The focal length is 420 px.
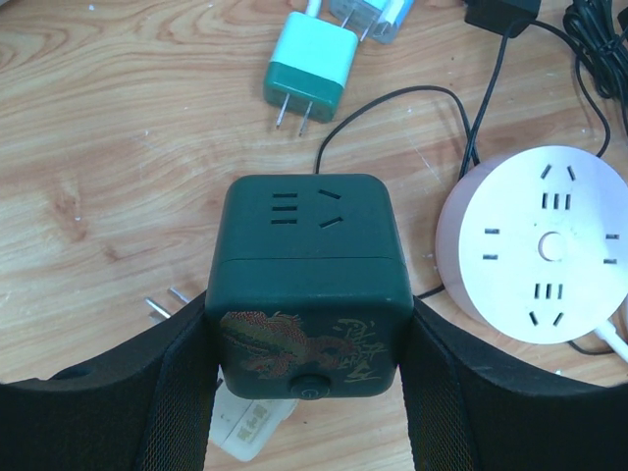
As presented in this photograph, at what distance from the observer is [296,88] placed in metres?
0.217

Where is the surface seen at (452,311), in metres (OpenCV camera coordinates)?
(0.079, 0.043, 0.240)

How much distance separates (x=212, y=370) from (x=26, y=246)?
6.60 inches

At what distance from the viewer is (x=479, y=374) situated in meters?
0.073

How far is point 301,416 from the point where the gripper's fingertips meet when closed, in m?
0.111

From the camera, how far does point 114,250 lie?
22.7 centimetres

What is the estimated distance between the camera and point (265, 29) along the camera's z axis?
24.6 cm

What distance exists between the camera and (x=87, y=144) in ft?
0.755

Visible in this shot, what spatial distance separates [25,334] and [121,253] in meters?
0.064

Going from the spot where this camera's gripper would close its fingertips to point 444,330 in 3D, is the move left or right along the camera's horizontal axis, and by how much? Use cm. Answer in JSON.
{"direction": "right", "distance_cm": 3.2}

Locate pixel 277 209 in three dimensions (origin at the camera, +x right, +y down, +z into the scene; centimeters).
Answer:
(-1.1, -0.8, 12.9)

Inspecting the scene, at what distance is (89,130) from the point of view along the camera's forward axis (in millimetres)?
231

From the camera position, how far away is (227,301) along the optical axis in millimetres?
105

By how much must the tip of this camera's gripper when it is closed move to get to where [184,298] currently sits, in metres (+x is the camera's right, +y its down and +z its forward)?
(-0.069, 0.014, 0.079)

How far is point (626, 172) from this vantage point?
25.9cm

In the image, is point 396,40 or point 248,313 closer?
point 248,313

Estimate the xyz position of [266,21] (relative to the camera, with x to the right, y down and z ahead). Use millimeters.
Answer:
(-28, -124, 246)

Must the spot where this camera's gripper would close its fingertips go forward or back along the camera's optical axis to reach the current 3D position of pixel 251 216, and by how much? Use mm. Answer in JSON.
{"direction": "back", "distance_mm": 22}

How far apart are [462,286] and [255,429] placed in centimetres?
11.8

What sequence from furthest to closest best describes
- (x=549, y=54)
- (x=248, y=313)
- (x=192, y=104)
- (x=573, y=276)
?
(x=549, y=54), (x=192, y=104), (x=573, y=276), (x=248, y=313)

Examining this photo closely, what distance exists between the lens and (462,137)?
251 mm

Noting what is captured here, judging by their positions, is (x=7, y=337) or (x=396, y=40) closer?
(x=7, y=337)

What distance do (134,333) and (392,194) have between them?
0.161 m

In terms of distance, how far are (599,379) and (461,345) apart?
213mm

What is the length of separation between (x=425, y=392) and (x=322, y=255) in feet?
0.139

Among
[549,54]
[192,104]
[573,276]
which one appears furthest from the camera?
[549,54]

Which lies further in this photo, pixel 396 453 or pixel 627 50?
pixel 627 50
